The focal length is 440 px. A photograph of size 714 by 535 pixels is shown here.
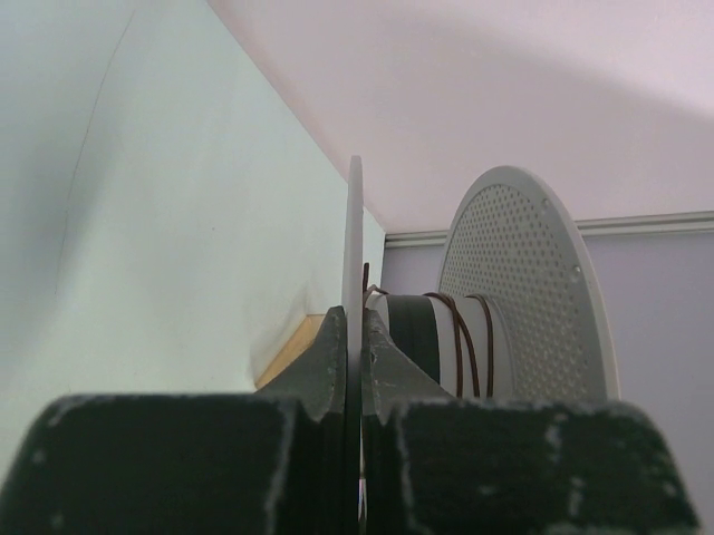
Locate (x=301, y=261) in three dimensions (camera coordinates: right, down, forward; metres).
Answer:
(-0.088, -0.014, 0.650)

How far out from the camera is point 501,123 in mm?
636

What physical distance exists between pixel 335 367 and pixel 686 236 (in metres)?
0.981

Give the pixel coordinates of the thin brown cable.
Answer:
[459,346]

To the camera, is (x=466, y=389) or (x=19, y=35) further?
(x=19, y=35)

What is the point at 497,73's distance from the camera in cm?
55.0

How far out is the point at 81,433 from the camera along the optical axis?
33 millimetres

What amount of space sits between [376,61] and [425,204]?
37.4 centimetres

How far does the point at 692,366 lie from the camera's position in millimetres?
760

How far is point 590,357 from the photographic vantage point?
4.89 inches

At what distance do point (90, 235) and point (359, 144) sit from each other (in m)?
0.463

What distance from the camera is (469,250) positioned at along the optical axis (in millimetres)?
215

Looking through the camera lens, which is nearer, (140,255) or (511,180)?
(511,180)

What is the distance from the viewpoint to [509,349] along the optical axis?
6.72 inches

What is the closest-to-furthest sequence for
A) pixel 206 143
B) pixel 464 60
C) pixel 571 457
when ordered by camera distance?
pixel 571 457 < pixel 206 143 < pixel 464 60

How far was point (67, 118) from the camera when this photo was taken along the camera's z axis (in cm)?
32.8

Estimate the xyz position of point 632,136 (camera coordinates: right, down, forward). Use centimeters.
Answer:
(40.1, -19.9, 63.8)

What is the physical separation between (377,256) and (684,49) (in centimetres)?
60.8
